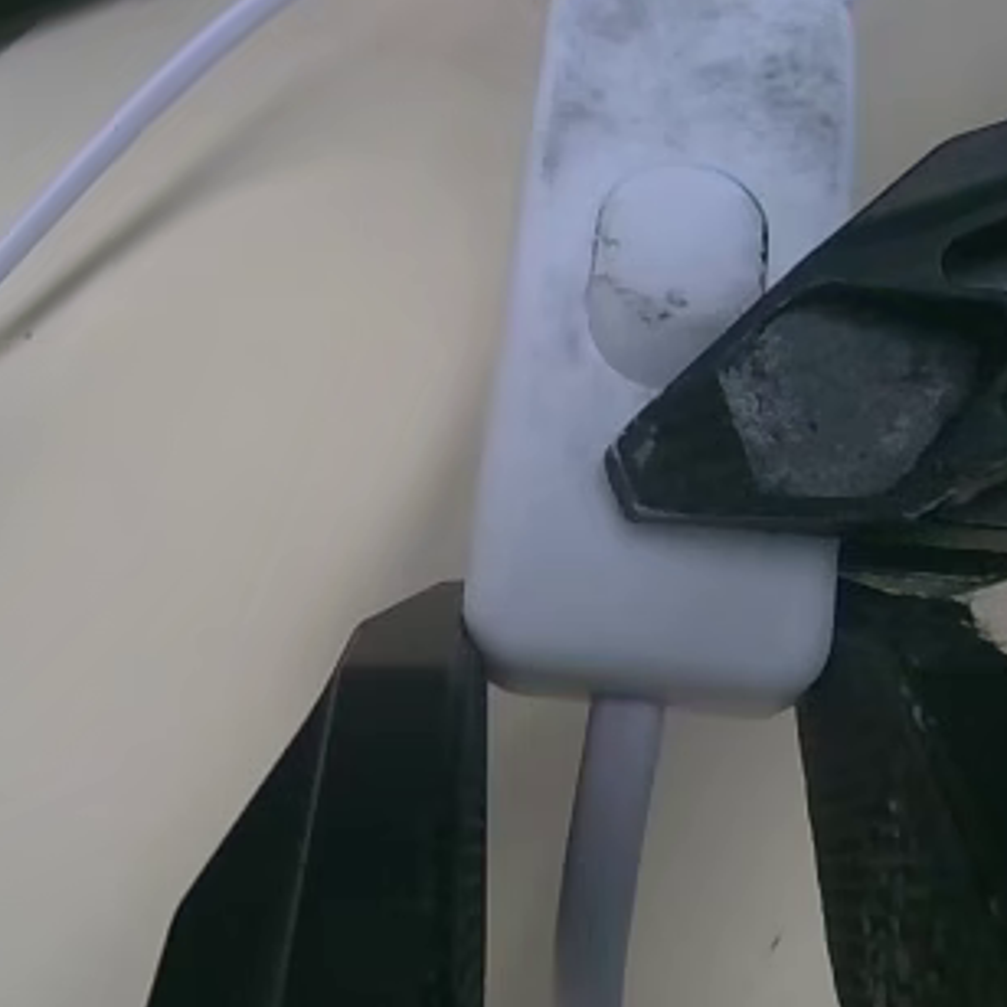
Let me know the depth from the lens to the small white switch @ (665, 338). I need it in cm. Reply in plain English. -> The estimated depth of the small white switch @ (665, 338) from the camera is 8.6 centimetres.
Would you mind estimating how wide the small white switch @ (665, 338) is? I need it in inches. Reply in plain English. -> A grasp on the small white switch @ (665, 338) requires a jaw opening of about 0.6 inches.
